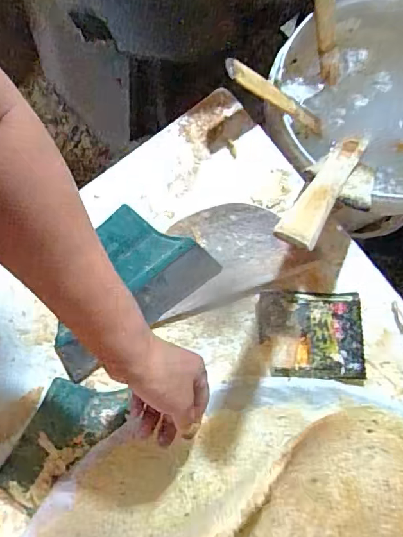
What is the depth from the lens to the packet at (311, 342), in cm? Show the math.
Edge pixels: (257, 337), (363, 337)
Real size parallel to the image plane ≈ 11.6 cm
Apparent size = 363 − 257 = 106 px
Focal length ≈ 480 px
Depth = focal length × real size ÷ apparent size = 480 × 11.6 ÷ 106 = 52.5 cm
